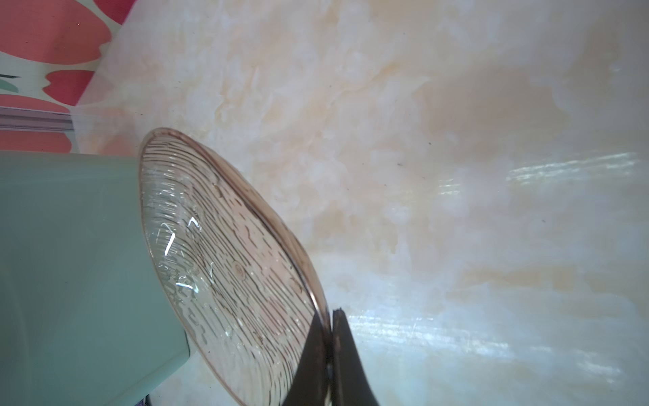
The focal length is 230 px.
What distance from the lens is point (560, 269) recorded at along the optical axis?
0.113m

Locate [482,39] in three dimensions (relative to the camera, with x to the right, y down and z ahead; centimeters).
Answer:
(8.0, -7.5, 11.7)

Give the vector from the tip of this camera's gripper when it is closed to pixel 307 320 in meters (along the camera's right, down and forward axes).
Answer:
(-0.009, 0.006, 0.014)

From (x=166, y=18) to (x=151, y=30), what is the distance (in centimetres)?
4.1

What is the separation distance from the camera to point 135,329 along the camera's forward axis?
11.85 inches

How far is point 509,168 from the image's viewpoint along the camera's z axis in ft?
0.389

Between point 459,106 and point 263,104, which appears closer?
point 459,106

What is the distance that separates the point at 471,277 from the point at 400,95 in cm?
11.2

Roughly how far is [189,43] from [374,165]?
0.830 ft

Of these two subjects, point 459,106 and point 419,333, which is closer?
point 459,106

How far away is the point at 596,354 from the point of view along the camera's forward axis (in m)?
0.109

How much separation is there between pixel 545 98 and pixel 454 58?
0.047m

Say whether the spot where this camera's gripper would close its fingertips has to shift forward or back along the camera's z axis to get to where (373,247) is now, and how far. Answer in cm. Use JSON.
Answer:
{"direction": "forward", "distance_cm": 7.1}

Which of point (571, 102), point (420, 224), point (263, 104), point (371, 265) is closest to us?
point (571, 102)

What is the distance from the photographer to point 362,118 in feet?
0.516

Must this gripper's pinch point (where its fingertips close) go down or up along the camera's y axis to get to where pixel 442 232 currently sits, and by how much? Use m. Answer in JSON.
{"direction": "up", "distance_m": 0.028}

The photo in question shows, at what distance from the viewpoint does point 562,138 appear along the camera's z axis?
107 millimetres

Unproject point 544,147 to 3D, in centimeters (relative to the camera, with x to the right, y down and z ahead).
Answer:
(10.5, -2.1, 11.0)

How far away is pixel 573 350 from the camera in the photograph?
0.373 ft

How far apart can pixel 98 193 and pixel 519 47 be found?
42.7cm

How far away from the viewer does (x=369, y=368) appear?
0.181m

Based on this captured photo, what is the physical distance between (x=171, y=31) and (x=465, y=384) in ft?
1.380

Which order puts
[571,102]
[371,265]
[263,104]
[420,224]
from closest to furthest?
[571,102] < [420,224] < [371,265] < [263,104]

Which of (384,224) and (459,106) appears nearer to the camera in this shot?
(459,106)

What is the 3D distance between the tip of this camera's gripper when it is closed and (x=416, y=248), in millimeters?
82

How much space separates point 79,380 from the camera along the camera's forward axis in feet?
0.828

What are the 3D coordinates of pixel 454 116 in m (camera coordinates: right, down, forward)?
(0.072, -0.041, 0.129)
